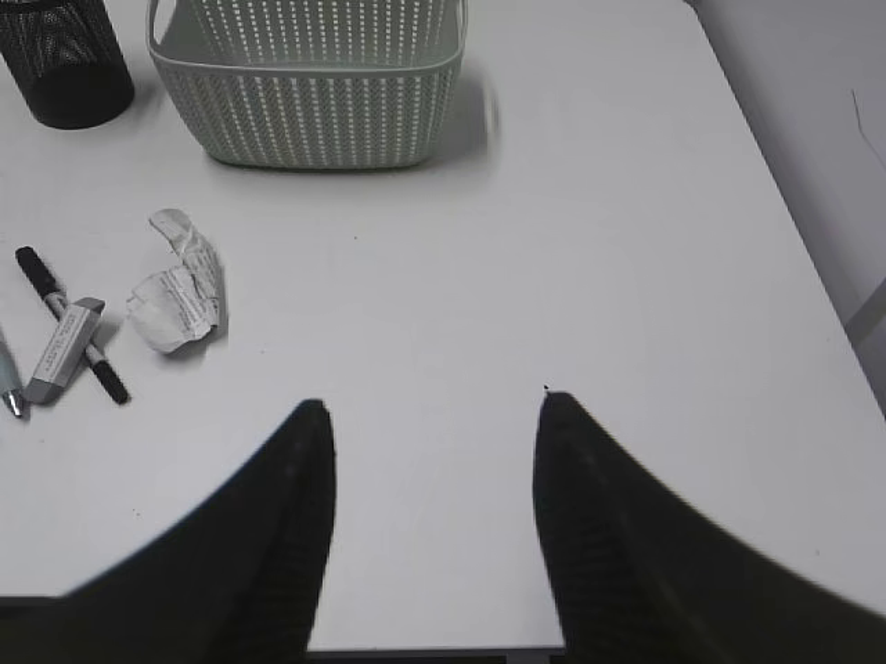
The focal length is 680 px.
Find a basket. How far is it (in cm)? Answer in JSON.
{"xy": [281, 83], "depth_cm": 41.6}
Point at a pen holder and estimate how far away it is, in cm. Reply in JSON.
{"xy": [62, 56], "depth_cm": 46.9}
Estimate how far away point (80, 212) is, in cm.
45.5
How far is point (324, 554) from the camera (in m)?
0.110
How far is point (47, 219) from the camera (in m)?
0.450
